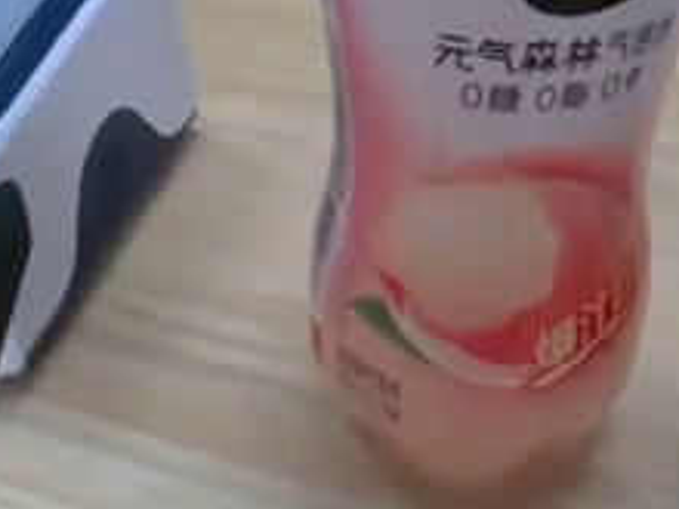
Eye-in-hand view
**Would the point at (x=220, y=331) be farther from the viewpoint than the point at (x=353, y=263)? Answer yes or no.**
yes

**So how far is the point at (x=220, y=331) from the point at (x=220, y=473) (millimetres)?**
roughly 41 mm

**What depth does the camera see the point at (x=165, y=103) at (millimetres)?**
roughly 278 mm

